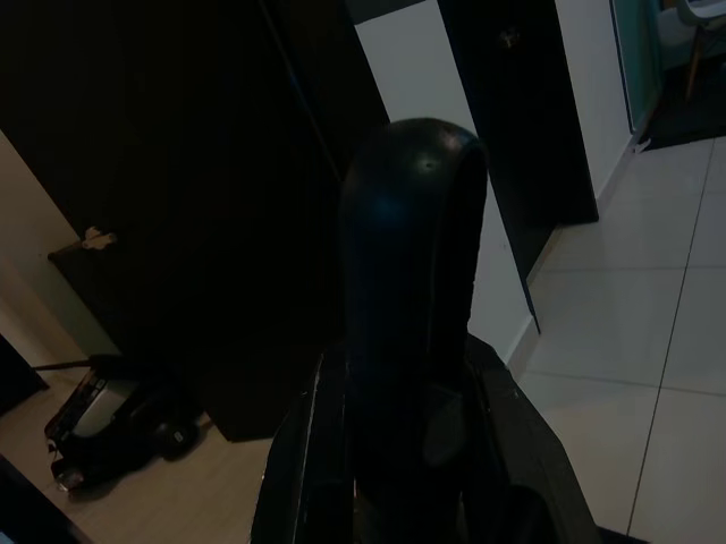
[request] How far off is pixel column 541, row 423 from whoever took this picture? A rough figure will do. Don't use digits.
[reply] Seventy millimetres
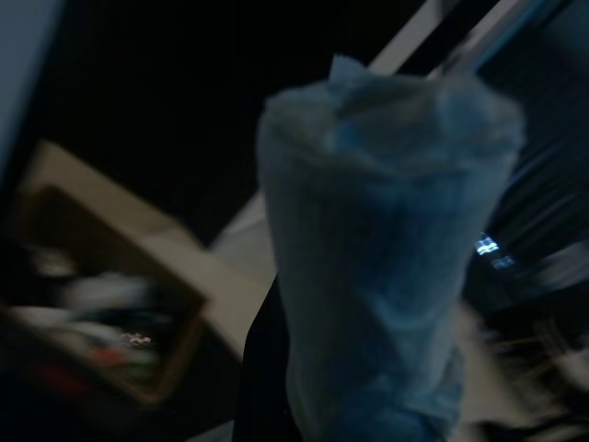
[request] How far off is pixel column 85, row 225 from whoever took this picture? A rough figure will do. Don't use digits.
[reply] Eight hundred nineteen millimetres
